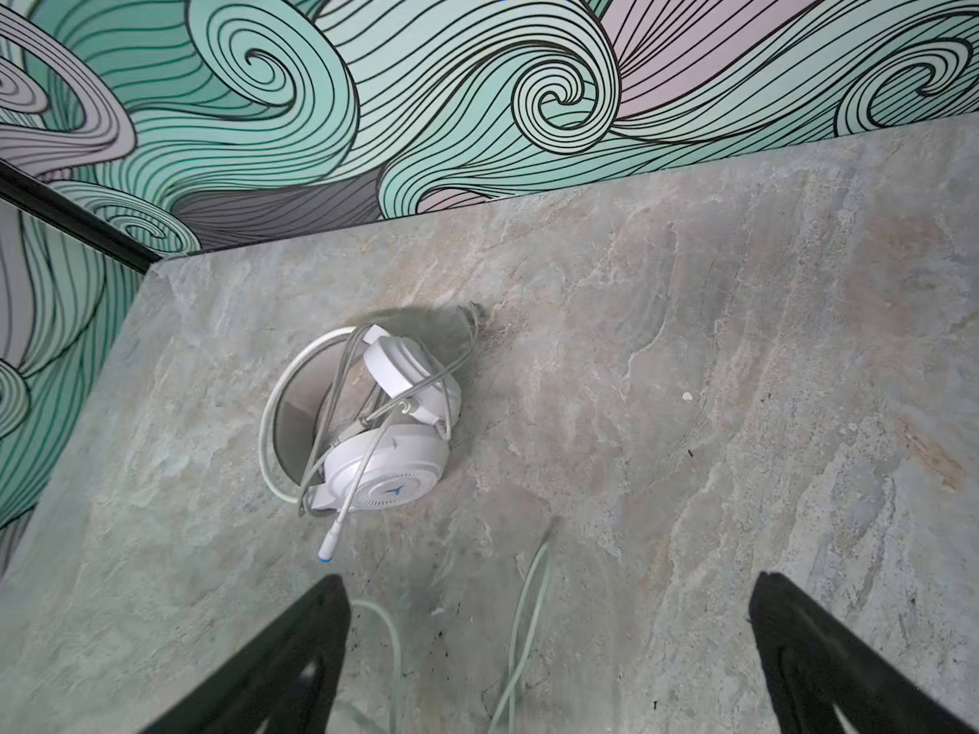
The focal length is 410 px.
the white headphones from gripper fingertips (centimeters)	25.6
